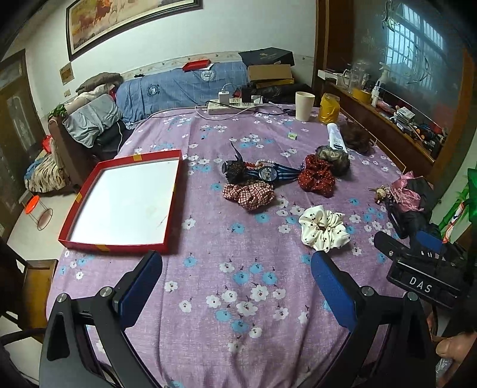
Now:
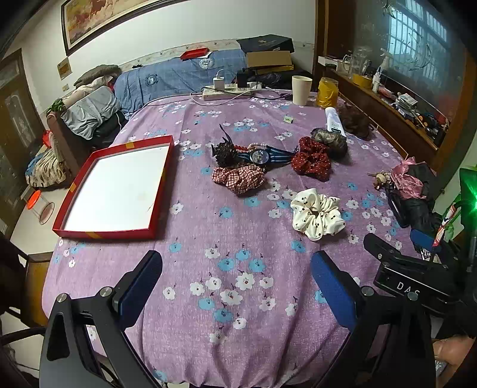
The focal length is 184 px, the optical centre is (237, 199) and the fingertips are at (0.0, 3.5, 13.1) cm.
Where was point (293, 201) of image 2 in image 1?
[301, 217]
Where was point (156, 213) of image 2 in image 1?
[169, 229]
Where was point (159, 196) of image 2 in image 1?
[171, 211]
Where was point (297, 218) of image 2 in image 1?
[306, 233]
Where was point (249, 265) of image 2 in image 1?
[262, 278]
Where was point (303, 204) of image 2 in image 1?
[311, 220]
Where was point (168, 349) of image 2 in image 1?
[187, 360]
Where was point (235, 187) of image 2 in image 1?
[247, 204]
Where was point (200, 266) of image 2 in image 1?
[215, 280]
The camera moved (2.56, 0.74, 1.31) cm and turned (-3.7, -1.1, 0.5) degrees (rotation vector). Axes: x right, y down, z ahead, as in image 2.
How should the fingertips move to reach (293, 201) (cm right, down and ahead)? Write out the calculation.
Match in image 1: (301, 217)
Lens distortion: too large to triangulate
Depth by eye ≈ 28.3 cm
Right of the camera ≈ 8.9 cm
Down from the camera ≈ 0.3 cm
Offset = (right, down, depth) - fingertips = (8.9, 0.3, 28.3) - (0.0, 3.5, 13.1) = (8.9, -3.2, 15.2) cm
Between the fingers? no
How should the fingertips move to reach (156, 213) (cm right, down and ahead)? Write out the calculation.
Match in image 1: (169, 229)
Lens distortion: too large to triangulate
Depth by eye ≈ 27.8 cm
Right of the camera ≈ -13.3 cm
Down from the camera ≈ 2.3 cm
Offset = (right, down, depth) - fingertips = (-13.3, 2.3, 27.8) - (0.0, 3.5, 13.1) = (-13.3, -1.2, 14.7) cm
Between the fingers? no
